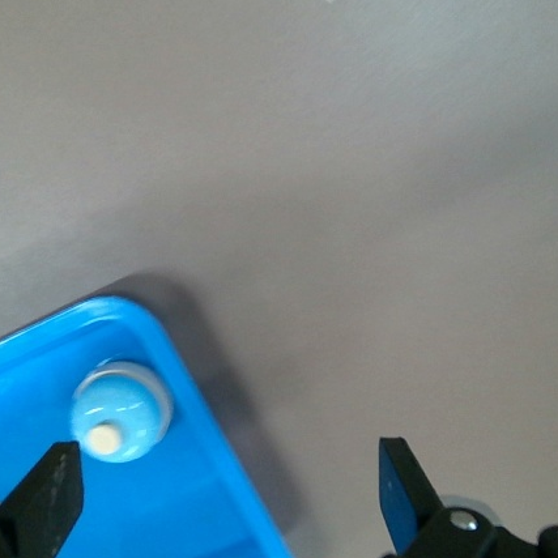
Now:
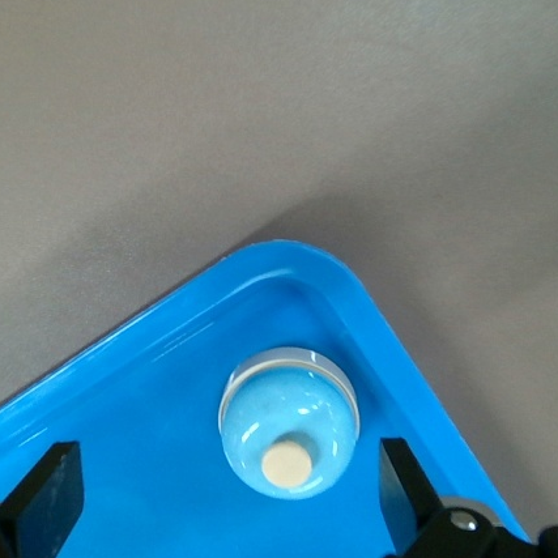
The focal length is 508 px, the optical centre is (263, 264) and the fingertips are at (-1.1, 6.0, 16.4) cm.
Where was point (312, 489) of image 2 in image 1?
[127, 456]
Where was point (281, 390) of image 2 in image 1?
[110, 391]
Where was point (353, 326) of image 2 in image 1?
[158, 356]
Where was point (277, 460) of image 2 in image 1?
[97, 436]
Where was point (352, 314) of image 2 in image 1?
[158, 349]
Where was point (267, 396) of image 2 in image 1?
[101, 394]
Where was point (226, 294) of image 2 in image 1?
[77, 326]
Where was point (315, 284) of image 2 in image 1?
[135, 326]
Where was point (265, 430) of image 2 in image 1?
[94, 415]
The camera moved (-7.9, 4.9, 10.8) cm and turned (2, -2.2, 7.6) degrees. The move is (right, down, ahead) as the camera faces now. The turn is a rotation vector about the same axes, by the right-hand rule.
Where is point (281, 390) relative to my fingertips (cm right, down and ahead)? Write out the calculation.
Same point in image 1: (110, 391)
Lens distortion: small
Corrected for the turn = (110, 391) rotated by (-2, 2.2, -7.6) degrees = (149, 426)
Shift in x = 149 - 281 = -132 px
Pixels from centre = 149 - 263 = -114 px
Depth = (focal length · move right - pixels from centre · move ahead) / shift = (508 · (-7.9) - (-114) · 10.8) / (-132) = (-4013.2 - (-1231.2)) / (-132) = -2782 / (-132) = 21.1 cm
Right of the camera = (x - centre x) · depth / focal length = (281 - 263) · 21.1 / 508 = 0.7 cm
Down from the camera = (y - centre y) · depth / focal length = (390 - 264) · 21.1 / 508 = 5.2 cm
From the fingertips = (right, down, depth) - fingertips = (0.7, 5.2, 21.1) - (-1.1, 6.0, 16.4) = (1.8, -0.8, 4.7) cm
Between the fingers? no
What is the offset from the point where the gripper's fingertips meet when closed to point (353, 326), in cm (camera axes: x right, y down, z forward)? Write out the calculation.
Same point in image 1: (158, 356)
Lens distortion: small
Corrected for the turn = (158, 356) rotated by (-2, 2.2, -7.6) degrees = (192, 386)
Shift in x = 192 - 353 = -161 px
Pixels from centre = 192 - 263 = -71 px
Depth = (focal length · move right - pixels from centre · move ahead) / shift = (508 · (-7.9) - (-71) · 10.8) / (-161) = (-4013.2 - (-766.8)) / (-161) = -3246.4 / (-161) = 20.2 cm
Right of the camera = (x - centre x) · depth / focal length = (353 - 263) · 20.2 / 508 = 3.6 cm
Down from the camera = (y - centre y) · depth / focal length = (326 - 264) · 20.2 / 508 = 2.5 cm
From the fingertips = (right, down, depth) - fingertips = (3.6, 2.5, 20.2) - (-1.1, 6.0, 16.4) = (4.7, -3.5, 3.8) cm
Between the fingers? no
